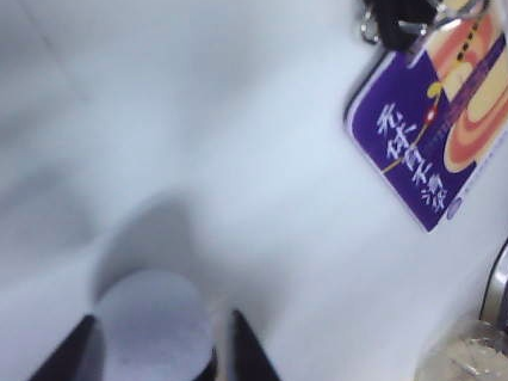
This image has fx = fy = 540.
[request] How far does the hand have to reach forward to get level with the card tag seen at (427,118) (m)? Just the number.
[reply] 0.091
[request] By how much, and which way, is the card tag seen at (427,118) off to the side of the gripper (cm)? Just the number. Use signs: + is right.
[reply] 7.7
